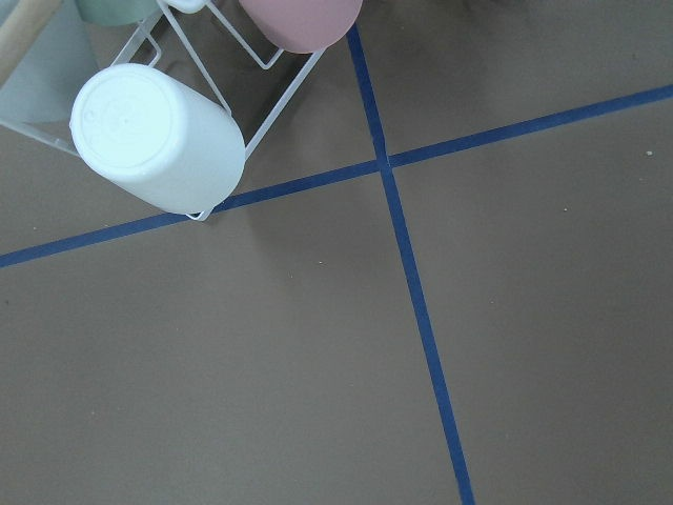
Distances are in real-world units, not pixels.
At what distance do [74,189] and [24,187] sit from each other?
4.5 centimetres

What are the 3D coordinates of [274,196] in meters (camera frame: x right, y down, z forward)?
(-0.051, -0.048, 0.402)

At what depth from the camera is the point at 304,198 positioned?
0.400 meters

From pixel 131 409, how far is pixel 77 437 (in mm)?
54

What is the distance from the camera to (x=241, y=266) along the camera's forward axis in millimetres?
404

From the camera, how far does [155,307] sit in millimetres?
409

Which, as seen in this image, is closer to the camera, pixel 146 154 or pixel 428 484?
pixel 146 154

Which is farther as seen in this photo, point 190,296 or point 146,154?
point 190,296

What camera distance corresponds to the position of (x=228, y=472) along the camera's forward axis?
1.318ft

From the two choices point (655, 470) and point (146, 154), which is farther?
point (655, 470)

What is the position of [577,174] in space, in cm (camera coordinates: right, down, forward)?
(19.0, -6.3, 38.4)

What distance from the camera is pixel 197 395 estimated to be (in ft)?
1.328

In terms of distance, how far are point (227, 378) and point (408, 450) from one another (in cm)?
15.8

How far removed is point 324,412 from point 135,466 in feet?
0.546

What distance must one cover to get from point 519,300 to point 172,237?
0.942ft

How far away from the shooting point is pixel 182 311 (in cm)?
40.7

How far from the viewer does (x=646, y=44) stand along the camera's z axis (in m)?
0.382

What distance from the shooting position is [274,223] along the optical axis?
0.402 meters

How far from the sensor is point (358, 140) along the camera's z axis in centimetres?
39.8

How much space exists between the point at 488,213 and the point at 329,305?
147 millimetres

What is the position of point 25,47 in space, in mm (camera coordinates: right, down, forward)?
(-144, -96, 225)
